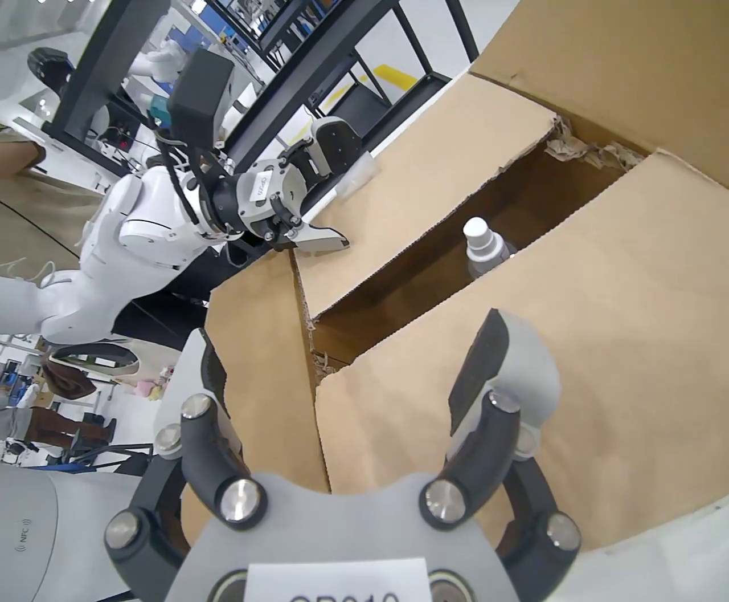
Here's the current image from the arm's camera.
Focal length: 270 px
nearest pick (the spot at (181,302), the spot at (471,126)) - The spot at (471,126)
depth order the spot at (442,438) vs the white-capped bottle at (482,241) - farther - The white-capped bottle at (482,241)
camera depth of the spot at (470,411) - 2.9 inches
